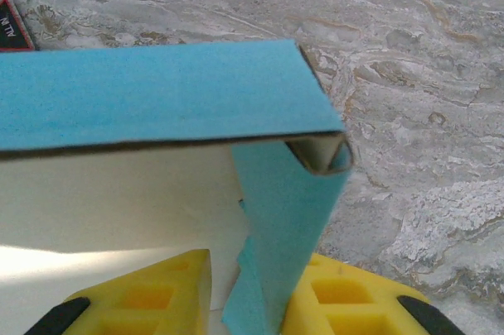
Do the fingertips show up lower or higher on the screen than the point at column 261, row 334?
Higher.
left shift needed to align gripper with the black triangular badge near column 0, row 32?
Yes.
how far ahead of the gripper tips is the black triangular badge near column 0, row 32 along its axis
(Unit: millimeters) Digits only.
199
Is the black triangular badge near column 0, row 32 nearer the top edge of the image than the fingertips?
Yes.
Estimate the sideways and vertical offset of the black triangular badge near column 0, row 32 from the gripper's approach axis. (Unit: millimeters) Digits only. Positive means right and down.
[-191, -41]
